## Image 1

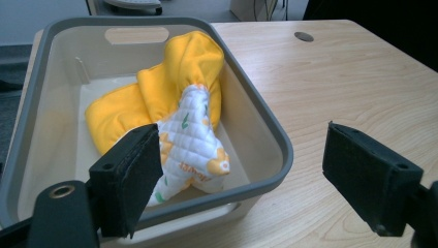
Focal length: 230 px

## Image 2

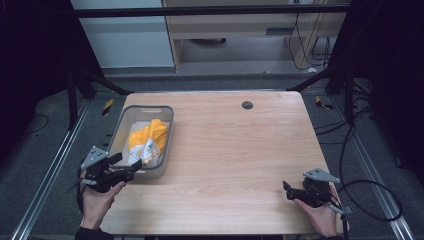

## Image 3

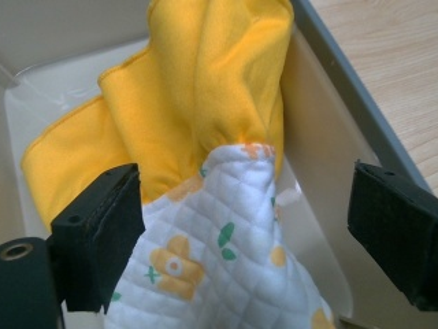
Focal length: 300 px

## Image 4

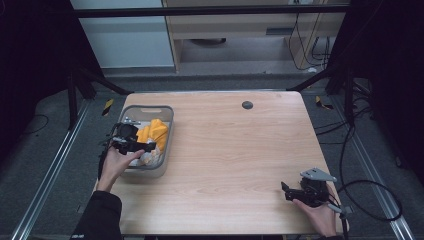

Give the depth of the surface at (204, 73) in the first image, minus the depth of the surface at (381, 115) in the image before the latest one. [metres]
0.106 m.

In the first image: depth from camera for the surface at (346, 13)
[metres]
Approx. 0.909 m.

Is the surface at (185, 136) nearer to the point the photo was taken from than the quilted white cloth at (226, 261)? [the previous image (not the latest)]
No.

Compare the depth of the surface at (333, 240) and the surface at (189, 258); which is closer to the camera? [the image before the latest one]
The surface at (189, 258).

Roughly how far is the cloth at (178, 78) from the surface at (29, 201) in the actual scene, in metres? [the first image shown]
Approx. 0.150 m.

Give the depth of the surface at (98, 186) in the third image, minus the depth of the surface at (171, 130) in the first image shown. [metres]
-0.133 m.

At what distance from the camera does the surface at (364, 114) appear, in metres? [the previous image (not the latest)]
Approx. 0.124 m.

